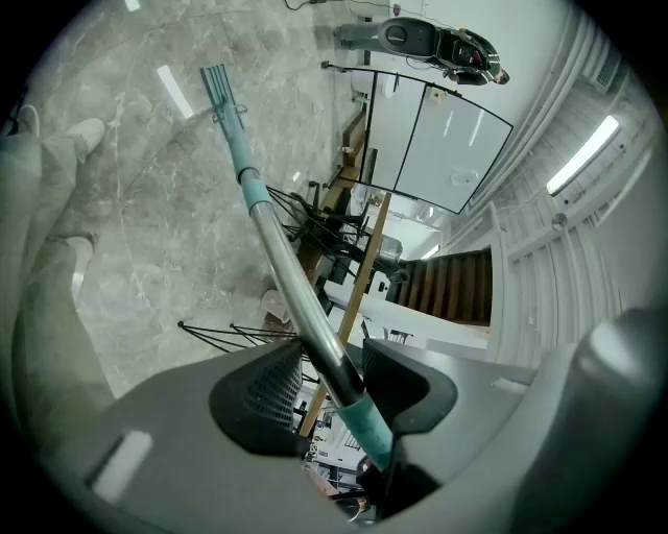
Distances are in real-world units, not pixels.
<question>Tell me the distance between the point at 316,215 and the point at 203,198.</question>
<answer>1.03 metres</answer>
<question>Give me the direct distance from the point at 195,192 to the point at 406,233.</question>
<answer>4.80 metres</answer>
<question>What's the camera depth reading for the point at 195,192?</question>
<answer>0.49 metres</answer>
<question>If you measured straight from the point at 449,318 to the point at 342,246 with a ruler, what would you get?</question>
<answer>2.23 metres</answer>
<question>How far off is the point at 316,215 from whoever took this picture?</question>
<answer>1.46 metres</answer>
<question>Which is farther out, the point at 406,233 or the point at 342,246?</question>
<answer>The point at 406,233</answer>
